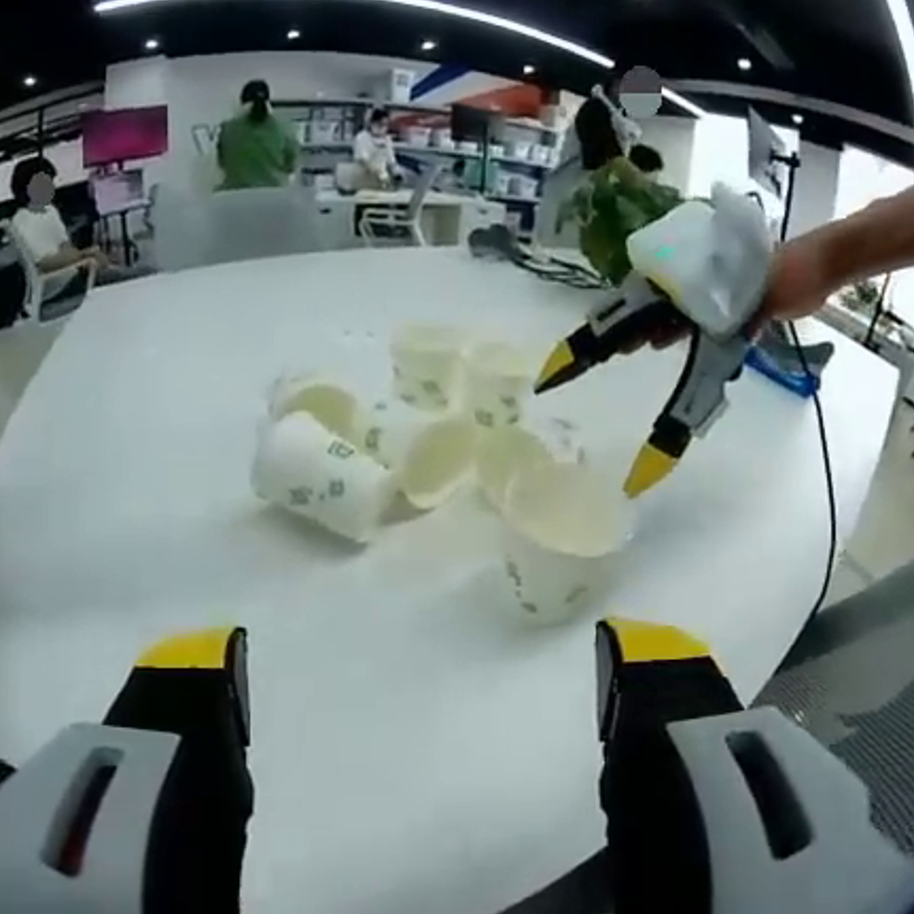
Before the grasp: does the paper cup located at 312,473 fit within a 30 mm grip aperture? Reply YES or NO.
NO

